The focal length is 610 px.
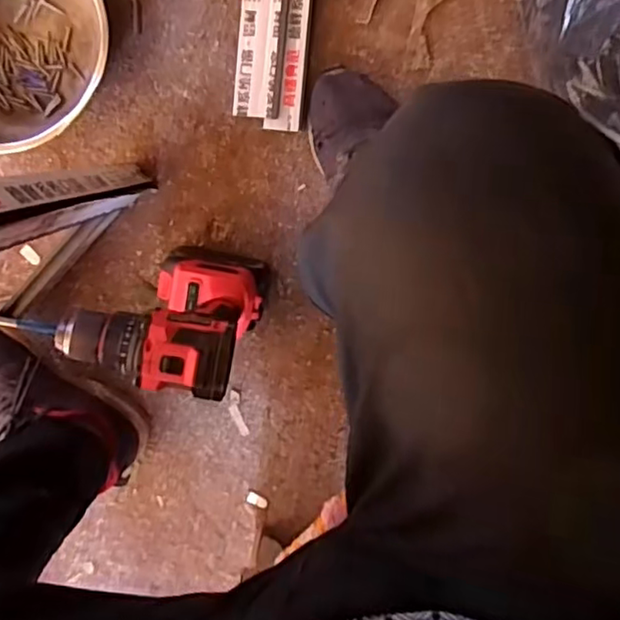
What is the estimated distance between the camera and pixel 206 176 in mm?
682

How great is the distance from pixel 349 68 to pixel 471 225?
468mm

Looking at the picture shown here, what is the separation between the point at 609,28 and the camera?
0.501 metres

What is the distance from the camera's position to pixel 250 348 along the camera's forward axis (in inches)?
29.08

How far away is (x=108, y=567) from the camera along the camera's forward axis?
820 mm

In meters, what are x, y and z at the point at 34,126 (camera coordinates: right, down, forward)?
(-0.316, -0.212, 0.651)

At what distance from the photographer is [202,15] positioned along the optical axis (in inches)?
24.78

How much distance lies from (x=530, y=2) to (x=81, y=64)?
493 mm

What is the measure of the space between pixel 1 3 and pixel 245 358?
0.500 metres

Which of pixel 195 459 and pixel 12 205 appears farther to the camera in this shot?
pixel 195 459

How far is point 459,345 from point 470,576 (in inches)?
5.59

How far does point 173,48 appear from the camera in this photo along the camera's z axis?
640mm

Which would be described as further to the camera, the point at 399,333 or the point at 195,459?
the point at 195,459

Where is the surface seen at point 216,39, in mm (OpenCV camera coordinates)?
(-106, -309, 637)

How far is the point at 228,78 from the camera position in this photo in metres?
0.647

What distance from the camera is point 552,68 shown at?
0.566 meters

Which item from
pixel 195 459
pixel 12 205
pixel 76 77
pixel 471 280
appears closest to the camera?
pixel 471 280

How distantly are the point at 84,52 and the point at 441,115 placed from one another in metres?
0.560

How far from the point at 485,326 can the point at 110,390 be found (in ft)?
1.921

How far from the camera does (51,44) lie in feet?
2.086

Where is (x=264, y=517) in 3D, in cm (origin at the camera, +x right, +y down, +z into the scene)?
(-5.8, 23.6, 79.7)

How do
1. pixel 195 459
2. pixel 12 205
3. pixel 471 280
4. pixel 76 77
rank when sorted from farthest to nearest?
pixel 195 459, pixel 76 77, pixel 12 205, pixel 471 280
